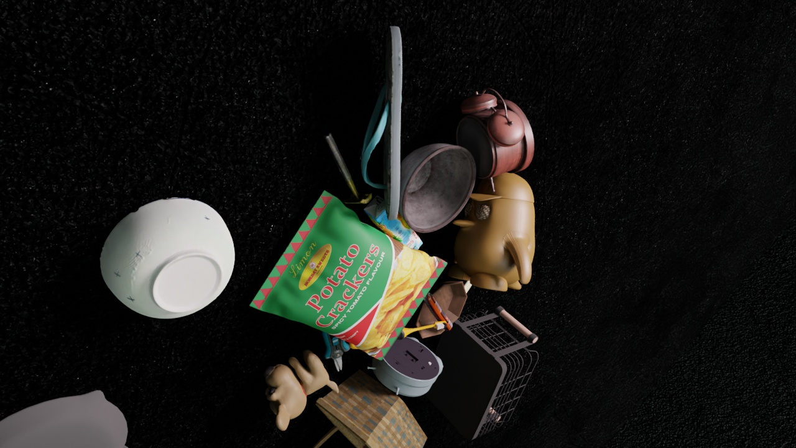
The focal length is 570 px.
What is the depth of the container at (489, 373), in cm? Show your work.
Edge pixels: (520, 323), (444, 415)
True span ≈ 25.3 cm
Apparent span = √((520 − 444)² + (415 − 323)²) = 119 px
Depth = focal length × true span / apparent span = 570 × 25.3 / 119 = 121.2 cm
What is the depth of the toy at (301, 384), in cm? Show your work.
Edge pixels: (275, 424), (336, 384)
True span ≈ 11.7 cm
Apparent span = √((336 − 275)² + (424 − 384)²) = 73 px
Depth = focal length × true span / apparent span = 570 × 11.7 / 73 = 91.4 cm
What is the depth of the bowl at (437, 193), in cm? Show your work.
Edge pixels: (436, 143), (436, 230)
True span ≈ 13.5 cm
Apparent span = 230 − 143 = 87 px
Depth = focal length × true span / apparent span = 570 × 13.5 / 87 = 88.4 cm
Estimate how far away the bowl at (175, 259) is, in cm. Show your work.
Edge pixels: (100, 258), (235, 258)
True span ≈ 16.0 cm
Apparent span = 235 − 100 = 135 px
Depth = focal length × true span / apparent span = 570 × 16.0 / 135 = 67.6 cm
